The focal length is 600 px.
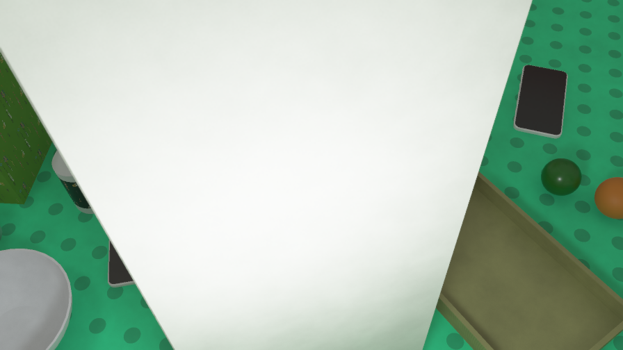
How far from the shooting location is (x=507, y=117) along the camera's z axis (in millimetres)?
1014

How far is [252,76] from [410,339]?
0.441m

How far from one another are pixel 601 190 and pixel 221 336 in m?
0.620

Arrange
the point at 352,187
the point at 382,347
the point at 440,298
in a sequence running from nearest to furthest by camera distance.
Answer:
1. the point at 352,187
2. the point at 382,347
3. the point at 440,298

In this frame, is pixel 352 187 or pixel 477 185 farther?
pixel 477 185

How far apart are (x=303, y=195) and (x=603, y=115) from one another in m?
0.808

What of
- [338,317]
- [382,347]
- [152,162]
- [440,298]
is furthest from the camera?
[440,298]

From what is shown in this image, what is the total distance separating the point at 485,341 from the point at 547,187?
275 mm

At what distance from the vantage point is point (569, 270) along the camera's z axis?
32.58 inches

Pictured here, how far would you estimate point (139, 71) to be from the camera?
273 millimetres

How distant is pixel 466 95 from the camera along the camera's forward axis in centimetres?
34.7

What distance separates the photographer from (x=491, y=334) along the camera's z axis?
2.567 feet

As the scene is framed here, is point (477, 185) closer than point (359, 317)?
No

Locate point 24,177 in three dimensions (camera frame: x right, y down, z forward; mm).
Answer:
(-447, 4, 933)

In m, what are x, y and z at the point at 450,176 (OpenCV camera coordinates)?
(0.096, 0.001, 0.411)

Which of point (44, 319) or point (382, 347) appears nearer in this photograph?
point (382, 347)

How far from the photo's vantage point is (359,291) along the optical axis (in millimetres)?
516

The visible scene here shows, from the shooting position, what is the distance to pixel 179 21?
10.14 inches

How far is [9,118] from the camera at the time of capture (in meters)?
0.885

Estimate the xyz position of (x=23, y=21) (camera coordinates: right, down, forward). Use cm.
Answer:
(-11.4, -6.1, 23.8)

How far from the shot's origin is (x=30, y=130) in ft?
3.092

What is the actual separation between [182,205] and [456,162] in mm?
180

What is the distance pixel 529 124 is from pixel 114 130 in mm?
835
